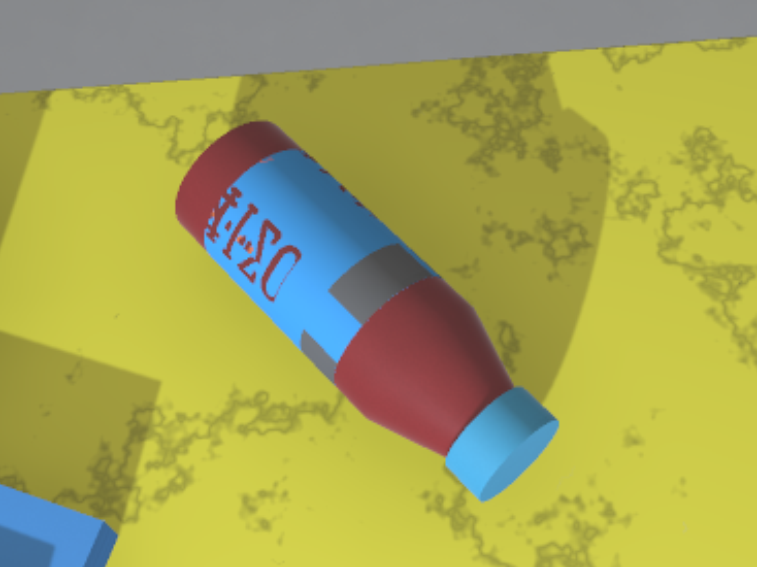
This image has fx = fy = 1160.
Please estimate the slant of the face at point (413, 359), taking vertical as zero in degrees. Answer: 65°
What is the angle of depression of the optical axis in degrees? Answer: 64°
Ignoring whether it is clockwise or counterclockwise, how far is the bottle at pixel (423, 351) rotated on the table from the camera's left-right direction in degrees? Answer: 48°
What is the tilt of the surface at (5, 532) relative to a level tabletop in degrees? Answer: 0°
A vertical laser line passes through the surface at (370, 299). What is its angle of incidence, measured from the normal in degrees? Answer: 7°
